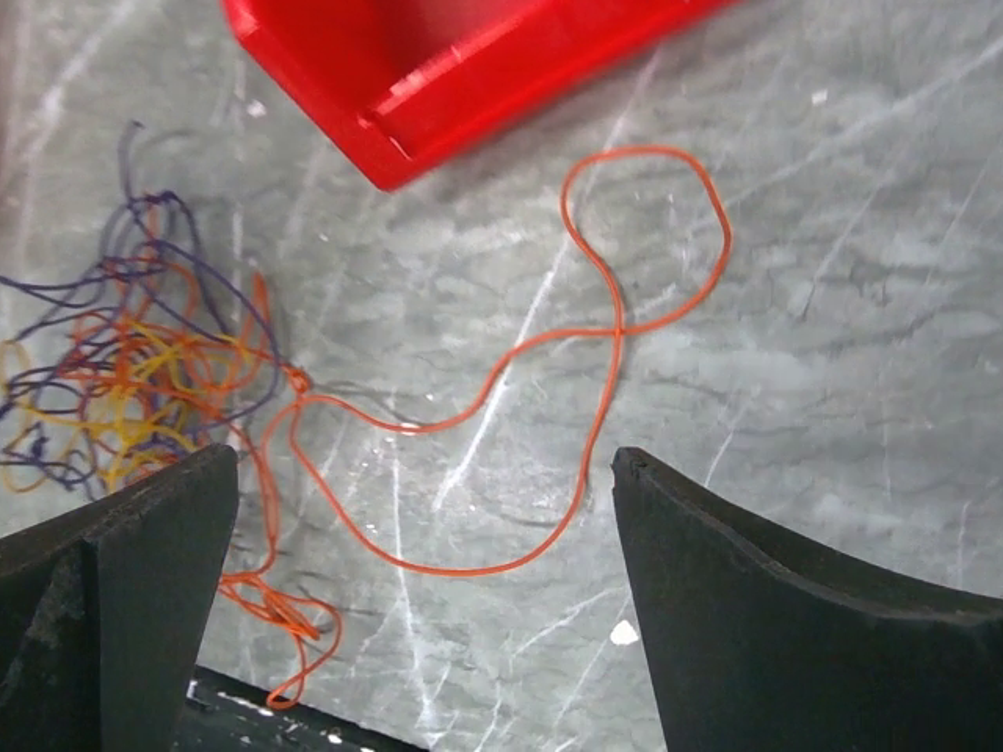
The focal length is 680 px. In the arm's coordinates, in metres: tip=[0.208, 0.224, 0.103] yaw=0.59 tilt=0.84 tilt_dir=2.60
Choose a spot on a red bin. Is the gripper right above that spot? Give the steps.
Red bin: pixel (430, 118)
Where the gripper would land: (555, 392)
Gap right in the picture ≈ -0.029 m
Gap up in the picture ≈ 0.087 m
Picture right, in the arm's axes = (cos(yaw), sin(yaw)) = (cos(0.59), sin(0.59)) = (0.831, 0.556)
Picture up, in the arm's axes = (-sin(yaw), cos(yaw)) = (-0.556, 0.831)
Move = gap right × picture right + gap up × picture up = -0.029 × (0.831, 0.556) + 0.087 × (-0.556, 0.831) = (-0.072, 0.056) m
Target = tip + move = (0.208, 0.224) + (-0.072, 0.056) = (0.136, 0.280) m
Length of the move = √((-0.072)² + 0.056²) = 0.091 m
Lined up (within 0.02 m)? 0.091 ≥ 0.02, so no
